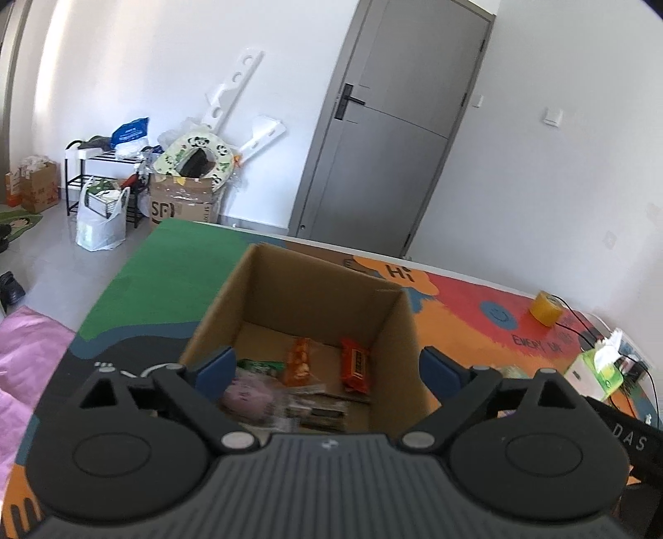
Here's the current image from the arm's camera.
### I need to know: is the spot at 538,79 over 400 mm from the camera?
Yep.

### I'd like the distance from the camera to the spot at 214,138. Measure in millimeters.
1336

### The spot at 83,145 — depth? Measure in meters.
1.331

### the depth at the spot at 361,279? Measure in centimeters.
29.1

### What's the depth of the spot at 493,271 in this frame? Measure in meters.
1.288

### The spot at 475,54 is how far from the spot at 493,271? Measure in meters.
1.449

